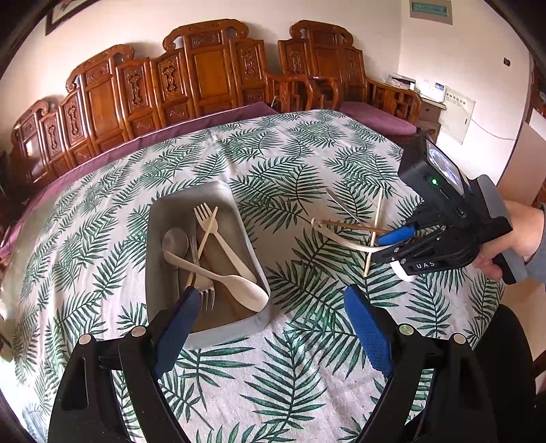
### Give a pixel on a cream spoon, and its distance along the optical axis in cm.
(238, 288), 23 cm

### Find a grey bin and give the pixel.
(160, 218)

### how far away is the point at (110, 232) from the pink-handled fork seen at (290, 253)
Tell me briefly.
I can't spot any pink-handled fork.

